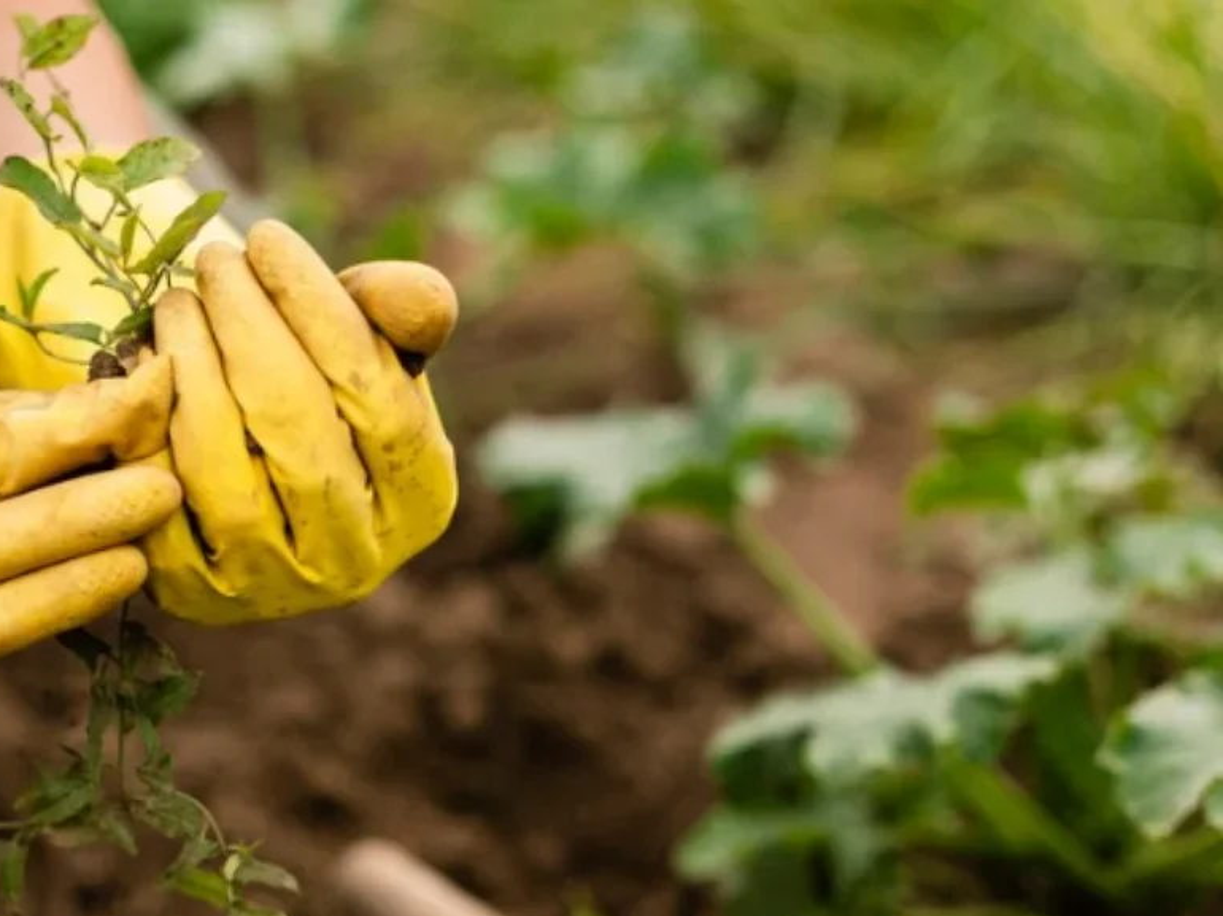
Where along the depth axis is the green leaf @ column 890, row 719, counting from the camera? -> approximately 123.3 centimeters
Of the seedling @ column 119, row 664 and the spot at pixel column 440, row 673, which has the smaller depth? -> the seedling @ column 119, row 664
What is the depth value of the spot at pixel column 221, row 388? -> approximately 98.3 centimeters
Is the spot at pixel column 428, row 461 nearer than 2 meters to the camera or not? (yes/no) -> yes
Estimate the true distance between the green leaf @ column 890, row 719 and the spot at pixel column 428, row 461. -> approximately 30.7 centimeters
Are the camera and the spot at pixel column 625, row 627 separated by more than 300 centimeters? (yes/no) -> no
